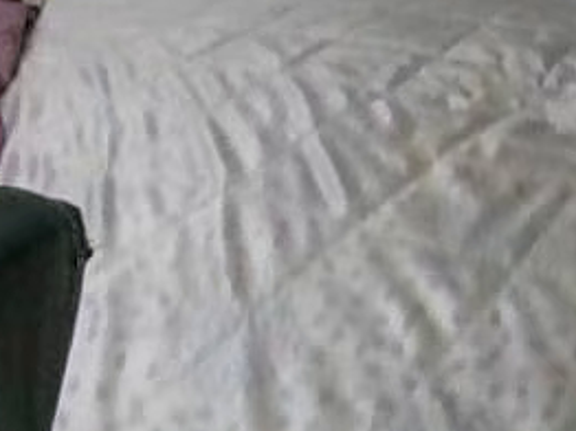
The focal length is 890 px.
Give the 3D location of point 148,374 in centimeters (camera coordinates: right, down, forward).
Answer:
(-6.1, 7.0, 40.6)

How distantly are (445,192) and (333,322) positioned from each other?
142 mm

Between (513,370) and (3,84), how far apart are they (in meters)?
0.51

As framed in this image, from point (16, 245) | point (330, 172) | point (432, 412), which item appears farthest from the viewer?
point (330, 172)

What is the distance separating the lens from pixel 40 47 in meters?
0.83

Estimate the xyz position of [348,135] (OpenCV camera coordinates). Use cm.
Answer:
(4.2, -5.5, 61.3)

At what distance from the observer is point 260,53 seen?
0.77 meters

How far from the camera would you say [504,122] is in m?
0.61

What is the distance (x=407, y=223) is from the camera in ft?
1.66

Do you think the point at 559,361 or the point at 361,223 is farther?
the point at 361,223

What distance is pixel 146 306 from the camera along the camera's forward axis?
45.3cm

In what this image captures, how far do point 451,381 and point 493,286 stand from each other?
2.93 inches

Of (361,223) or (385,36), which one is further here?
(385,36)

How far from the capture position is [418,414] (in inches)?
14.56

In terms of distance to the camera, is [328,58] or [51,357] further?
[328,58]

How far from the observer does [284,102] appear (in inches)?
26.48

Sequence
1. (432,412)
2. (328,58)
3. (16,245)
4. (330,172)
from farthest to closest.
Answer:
1. (328,58)
2. (330,172)
3. (432,412)
4. (16,245)

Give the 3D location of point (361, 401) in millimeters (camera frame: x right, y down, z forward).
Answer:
(31, 77, 379)

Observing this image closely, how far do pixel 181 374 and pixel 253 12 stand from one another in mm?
550

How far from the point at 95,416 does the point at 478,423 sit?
15.8 cm

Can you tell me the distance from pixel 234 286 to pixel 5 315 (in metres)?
0.38

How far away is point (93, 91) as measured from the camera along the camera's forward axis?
28.45 inches

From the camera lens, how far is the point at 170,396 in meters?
0.39
